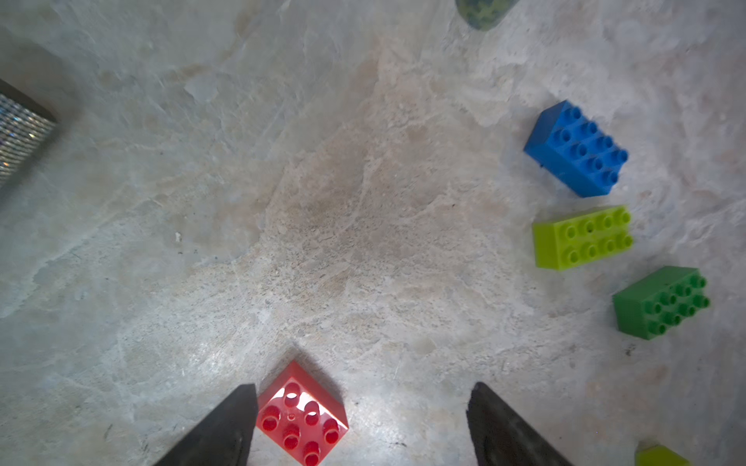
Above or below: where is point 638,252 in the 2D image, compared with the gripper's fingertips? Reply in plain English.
Point 638,252 appears above the gripper's fingertips in the 2D image.
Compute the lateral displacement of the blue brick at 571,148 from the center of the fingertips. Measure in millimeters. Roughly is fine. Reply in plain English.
140 millimetres right to line up with the blue brick at 571,148.
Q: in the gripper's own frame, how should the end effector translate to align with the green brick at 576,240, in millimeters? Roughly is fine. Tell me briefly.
Move the gripper 147 millimetres right and 10 millimetres up.
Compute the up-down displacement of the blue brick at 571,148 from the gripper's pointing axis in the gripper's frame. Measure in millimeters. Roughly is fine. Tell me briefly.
The blue brick at 571,148 is 63 millimetres up.
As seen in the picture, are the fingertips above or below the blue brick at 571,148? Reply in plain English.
In the picture, the fingertips are below the blue brick at 571,148.
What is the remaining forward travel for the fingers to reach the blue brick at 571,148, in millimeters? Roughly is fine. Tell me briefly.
Roughly 120 millimetres ahead of the tips.
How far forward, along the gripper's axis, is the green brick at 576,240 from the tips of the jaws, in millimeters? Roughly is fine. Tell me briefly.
98 millimetres or so.
